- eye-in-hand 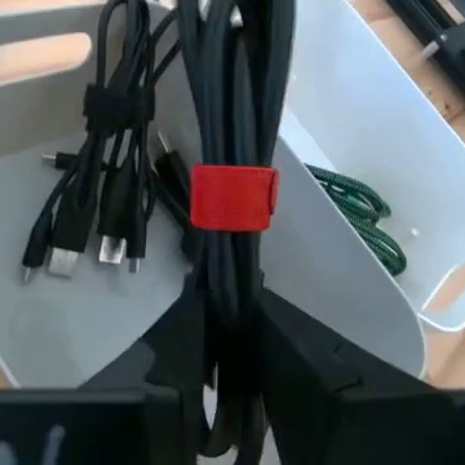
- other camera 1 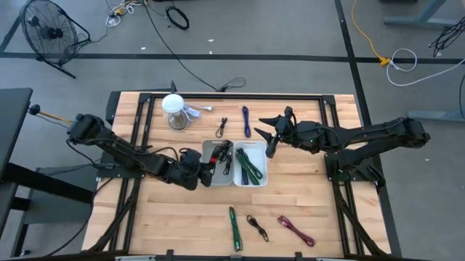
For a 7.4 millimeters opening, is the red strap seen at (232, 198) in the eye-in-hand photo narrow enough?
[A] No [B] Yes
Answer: [A] No
